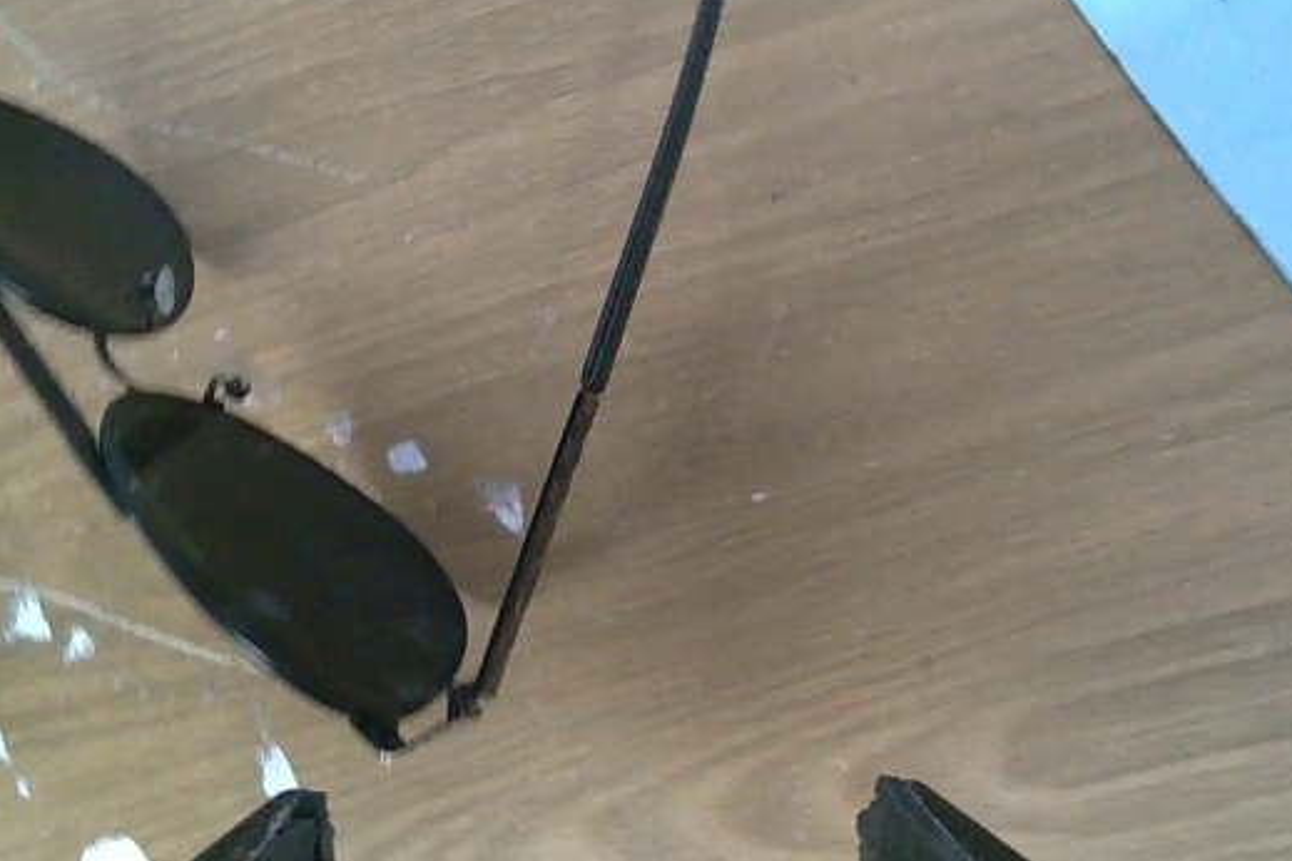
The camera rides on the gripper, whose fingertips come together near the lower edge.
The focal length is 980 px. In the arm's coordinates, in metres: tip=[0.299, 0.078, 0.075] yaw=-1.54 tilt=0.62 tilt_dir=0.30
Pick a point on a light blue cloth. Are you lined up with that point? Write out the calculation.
Light blue cloth: at (1243, 18)
Spot straight below the gripper: (676, 760)
Error right in the image ≈ 0.096 m
Error up in the image ≈ 0.120 m
Image right, in the arm's axes = (cos(yaw), sin(yaw)) = (cos(-1.54), sin(-1.54)) = (0.031, -1.000)
Image up, in the arm's axes = (-sin(yaw), cos(yaw)) = (1.000, 0.031)
Move = error right * image right + error up * image up = 0.096 * (0.031, -1.000) + 0.120 * (1.000, 0.031) = (0.123, -0.092) m
Target = tip + move = (0.299, 0.078) + (0.123, -0.092) = (0.422, -0.014) m
Distance to move = sqrt(0.123^2 + (-0.092)^2) = 0.154 m
Lined up (within 0.02 m)? 0.154 >= 0.02, so no
